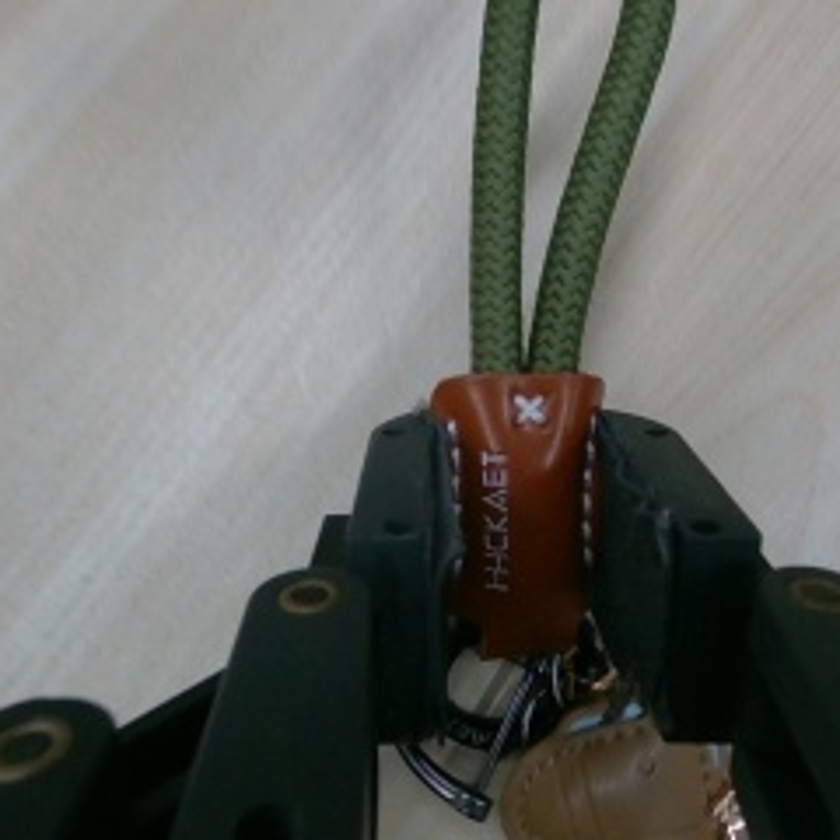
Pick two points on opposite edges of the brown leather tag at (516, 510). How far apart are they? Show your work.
True size ≈ 3.5 cm
Endpoints: (516, 376), (516, 656)
Size in pixels = 656 - 376 = 280 px
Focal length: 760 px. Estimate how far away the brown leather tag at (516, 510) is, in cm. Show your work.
Distance from the camera = focal length × true size / size in pixels = 760 × 3.5 / 280 = 9.5 cm
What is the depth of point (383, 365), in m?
0.12
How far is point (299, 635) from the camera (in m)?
0.06
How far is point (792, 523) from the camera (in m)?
0.12
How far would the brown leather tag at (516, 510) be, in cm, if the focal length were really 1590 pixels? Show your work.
Distance from the camera = focal length × true size / size in pixels = 1590 × 3.5 / 280 = 19.9 cm
